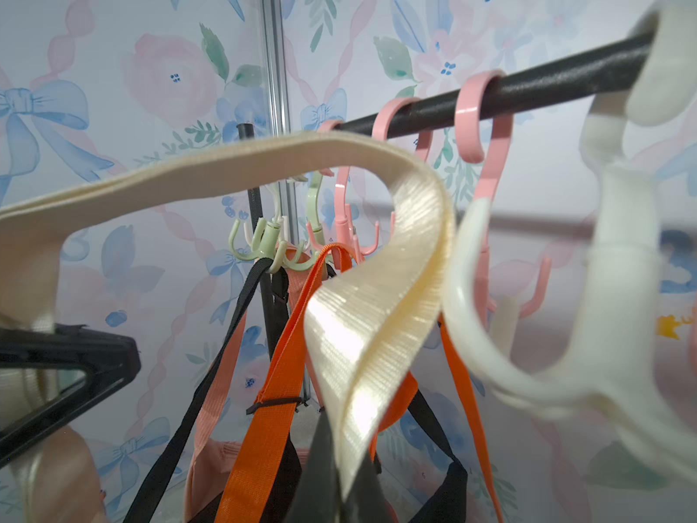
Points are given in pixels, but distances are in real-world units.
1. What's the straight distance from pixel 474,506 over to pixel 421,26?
66.7 centimetres
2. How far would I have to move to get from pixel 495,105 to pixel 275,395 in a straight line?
23.2 centimetres
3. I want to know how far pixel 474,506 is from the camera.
46.0 centimetres
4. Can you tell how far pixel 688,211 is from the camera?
25.1 centimetres
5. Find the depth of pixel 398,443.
57.1 centimetres
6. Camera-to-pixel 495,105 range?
12.5 centimetres
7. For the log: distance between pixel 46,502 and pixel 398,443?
56.0 centimetres
